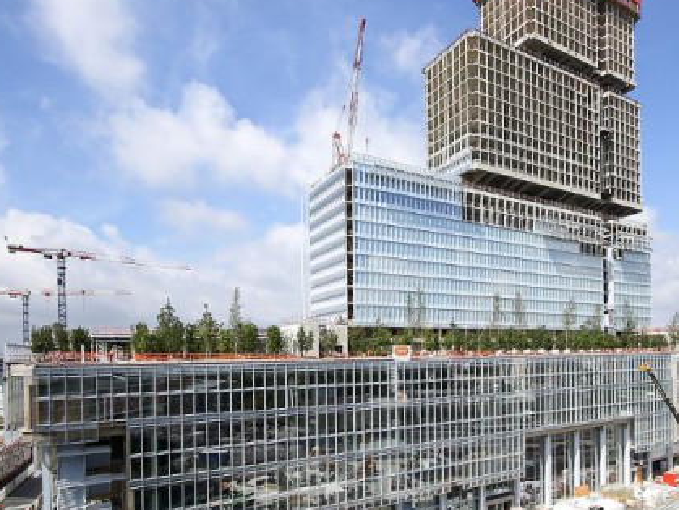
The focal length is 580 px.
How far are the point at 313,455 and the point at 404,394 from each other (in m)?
14.3

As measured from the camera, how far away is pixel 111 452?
60.0 metres

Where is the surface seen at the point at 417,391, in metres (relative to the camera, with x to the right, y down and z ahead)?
(10.39, 18.30, 75.08)

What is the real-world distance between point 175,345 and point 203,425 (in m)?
19.9

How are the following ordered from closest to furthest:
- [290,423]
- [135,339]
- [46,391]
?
[46,391] < [290,423] < [135,339]

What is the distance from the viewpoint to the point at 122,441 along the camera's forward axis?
2424 inches

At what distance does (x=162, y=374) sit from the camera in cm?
6003

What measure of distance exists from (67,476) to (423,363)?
41713mm

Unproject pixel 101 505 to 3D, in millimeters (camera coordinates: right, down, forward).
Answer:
(-22858, 24744, 58783)

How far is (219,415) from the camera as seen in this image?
62.1m

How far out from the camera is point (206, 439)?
61261 mm

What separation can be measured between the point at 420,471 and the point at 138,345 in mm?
39138

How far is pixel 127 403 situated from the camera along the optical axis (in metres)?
58.3

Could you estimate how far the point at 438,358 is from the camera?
78.2 m

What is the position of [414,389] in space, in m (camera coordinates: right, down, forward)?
(9.93, 18.02, 74.82)

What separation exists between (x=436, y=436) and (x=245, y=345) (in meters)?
28.5

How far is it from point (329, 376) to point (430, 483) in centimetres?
2166

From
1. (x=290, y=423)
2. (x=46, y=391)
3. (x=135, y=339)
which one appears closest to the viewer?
(x=46, y=391)

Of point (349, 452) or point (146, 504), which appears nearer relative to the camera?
point (146, 504)

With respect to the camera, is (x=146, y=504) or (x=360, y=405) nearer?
(x=146, y=504)

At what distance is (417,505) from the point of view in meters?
75.9

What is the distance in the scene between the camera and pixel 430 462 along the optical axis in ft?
247
